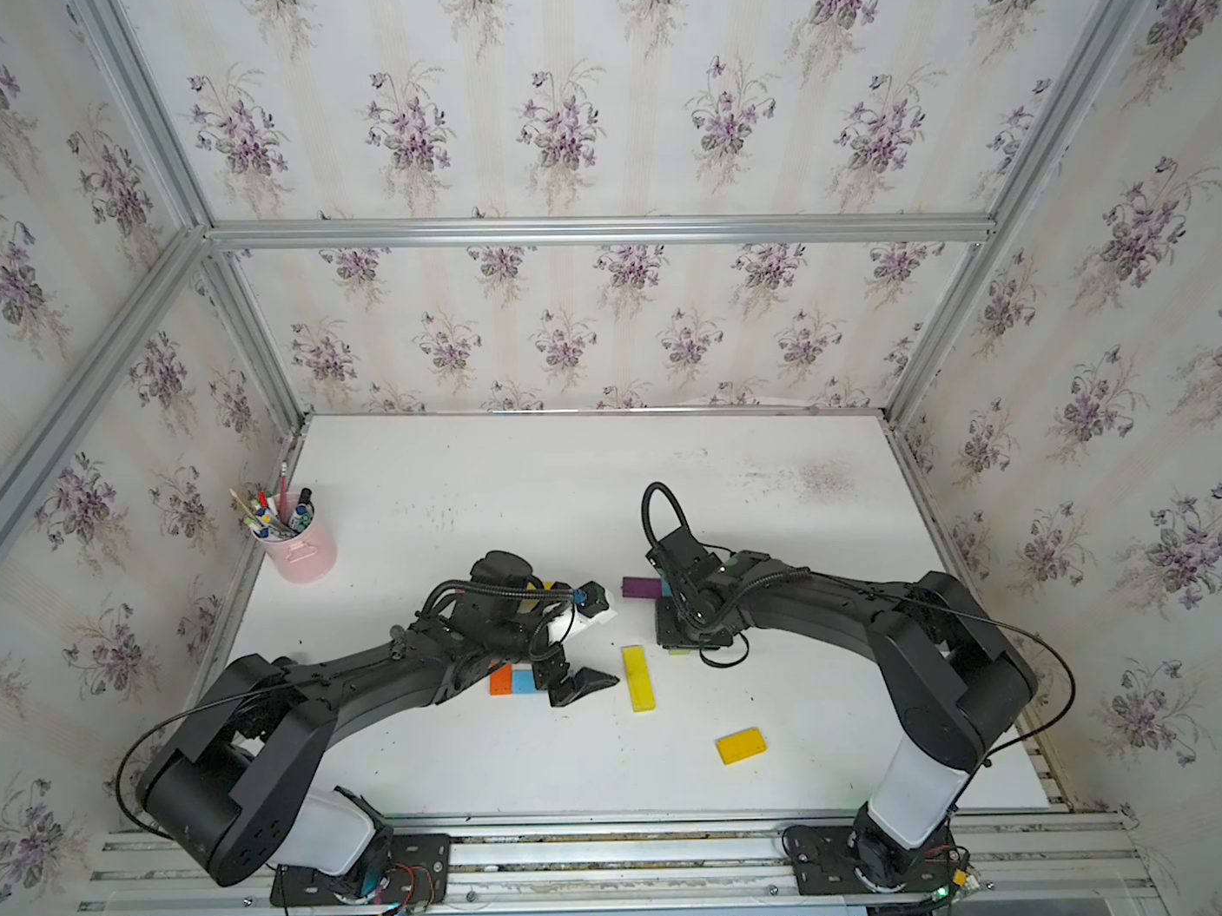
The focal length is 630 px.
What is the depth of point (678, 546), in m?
0.764
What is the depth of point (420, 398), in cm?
124.5
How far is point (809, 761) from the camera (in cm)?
83.3
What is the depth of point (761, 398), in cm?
128.6
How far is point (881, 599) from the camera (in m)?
0.531
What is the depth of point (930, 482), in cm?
119.3
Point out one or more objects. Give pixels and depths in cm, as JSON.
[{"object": "yellow long block", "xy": [642, 689], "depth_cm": 88.4}, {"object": "yellow-orange block", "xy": [741, 746], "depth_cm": 83.9}, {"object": "pink pen cup", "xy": [307, 556], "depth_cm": 94.8}]
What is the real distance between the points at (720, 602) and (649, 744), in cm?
28.4
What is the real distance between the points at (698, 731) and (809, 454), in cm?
56.6
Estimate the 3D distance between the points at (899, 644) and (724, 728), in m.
0.439
